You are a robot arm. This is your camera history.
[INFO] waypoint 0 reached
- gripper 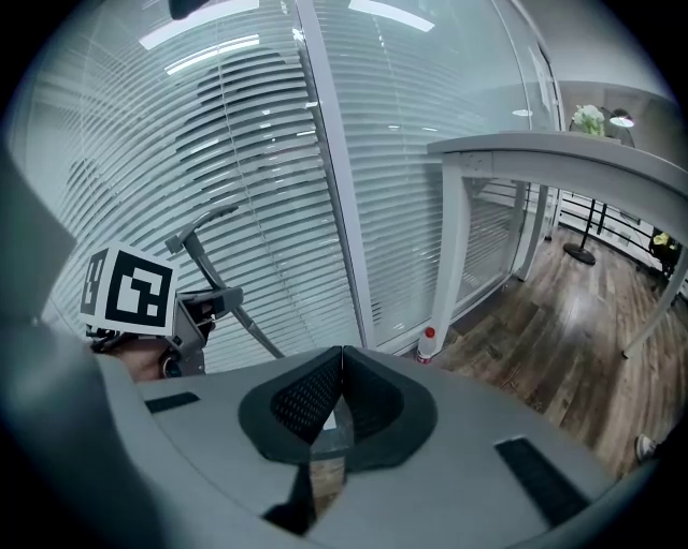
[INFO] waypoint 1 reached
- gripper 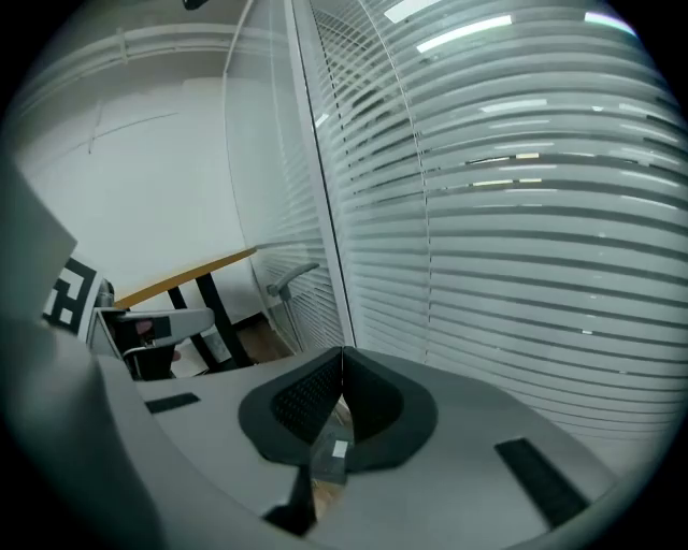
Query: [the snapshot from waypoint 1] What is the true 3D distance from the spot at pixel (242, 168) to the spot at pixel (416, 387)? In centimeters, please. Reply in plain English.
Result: The segment joining the spot at pixel (242, 168) and the spot at pixel (416, 387) has a length of 95.2 centimetres.
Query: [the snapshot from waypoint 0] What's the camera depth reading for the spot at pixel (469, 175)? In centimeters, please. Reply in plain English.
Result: The camera depth at the spot at pixel (469, 175) is 23.1 centimetres.
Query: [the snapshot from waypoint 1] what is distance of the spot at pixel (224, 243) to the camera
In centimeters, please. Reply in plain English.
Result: From where the picture was taken, the spot at pixel (224, 243) is about 90.5 centimetres away.
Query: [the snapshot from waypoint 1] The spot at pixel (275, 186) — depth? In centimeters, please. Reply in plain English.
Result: The spot at pixel (275, 186) is at a depth of 42.4 centimetres.
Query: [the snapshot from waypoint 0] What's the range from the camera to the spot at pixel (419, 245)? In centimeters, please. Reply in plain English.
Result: Looking through the camera, the spot at pixel (419, 245) is about 42.2 centimetres away.
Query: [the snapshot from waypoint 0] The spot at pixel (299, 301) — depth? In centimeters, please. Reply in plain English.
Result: In camera coordinates, the spot at pixel (299, 301) has a depth of 37.8 centimetres.
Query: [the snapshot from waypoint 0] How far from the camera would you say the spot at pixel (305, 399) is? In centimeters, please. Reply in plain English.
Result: The depth of the spot at pixel (305, 399) is 6.8 centimetres.
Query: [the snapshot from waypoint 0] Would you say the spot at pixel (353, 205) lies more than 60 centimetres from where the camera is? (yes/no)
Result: No
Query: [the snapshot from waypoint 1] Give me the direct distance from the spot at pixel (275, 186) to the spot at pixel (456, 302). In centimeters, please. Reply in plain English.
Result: The distance separating the spot at pixel (275, 186) and the spot at pixel (456, 302) is roughly 51.3 centimetres.
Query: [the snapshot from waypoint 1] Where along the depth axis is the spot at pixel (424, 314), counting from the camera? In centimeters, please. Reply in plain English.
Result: The estimated depth of the spot at pixel (424, 314) from the camera is 20.5 centimetres.
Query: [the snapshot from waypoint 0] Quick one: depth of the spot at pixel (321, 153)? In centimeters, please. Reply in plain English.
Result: The z-distance from the camera to the spot at pixel (321, 153) is 26.3 centimetres.
